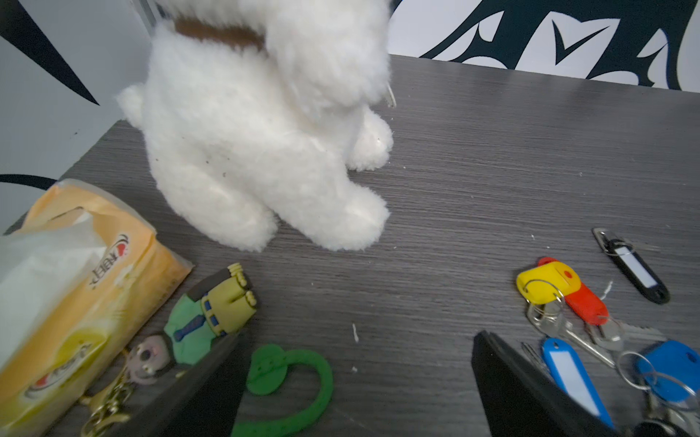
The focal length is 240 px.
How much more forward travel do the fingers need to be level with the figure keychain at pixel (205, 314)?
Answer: 3.0 centimetres.
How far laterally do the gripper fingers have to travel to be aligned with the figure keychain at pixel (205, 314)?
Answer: Left 7.9 centimetres.
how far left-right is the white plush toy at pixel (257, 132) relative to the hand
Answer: Left 4.5 centimetres.
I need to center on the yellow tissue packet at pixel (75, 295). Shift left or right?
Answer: Left.
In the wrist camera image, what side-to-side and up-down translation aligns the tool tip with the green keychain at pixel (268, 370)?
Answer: Left 4.6 centimetres, down 4.0 centimetres.
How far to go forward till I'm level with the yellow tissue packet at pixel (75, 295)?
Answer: 2.5 centimetres.
